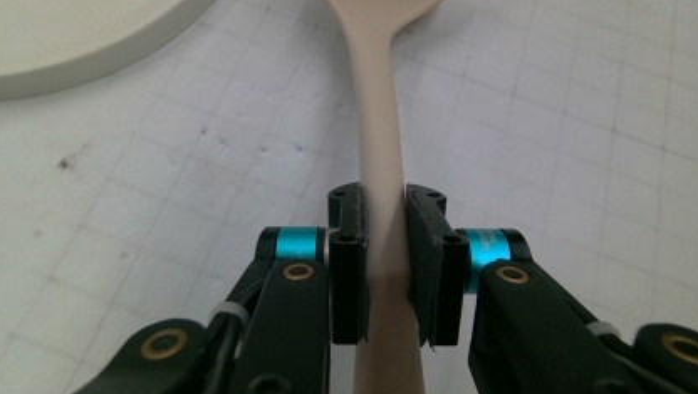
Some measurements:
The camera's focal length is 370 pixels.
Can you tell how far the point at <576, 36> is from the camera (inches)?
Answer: 7.0
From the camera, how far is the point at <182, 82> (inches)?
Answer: 6.0
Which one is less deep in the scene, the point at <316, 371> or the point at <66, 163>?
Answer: point at <316, 371>
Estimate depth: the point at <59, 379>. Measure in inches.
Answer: 4.6
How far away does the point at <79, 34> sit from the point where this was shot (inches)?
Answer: 5.6
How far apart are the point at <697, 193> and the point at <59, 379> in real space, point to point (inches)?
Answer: 10.2
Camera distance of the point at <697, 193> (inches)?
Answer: 6.3
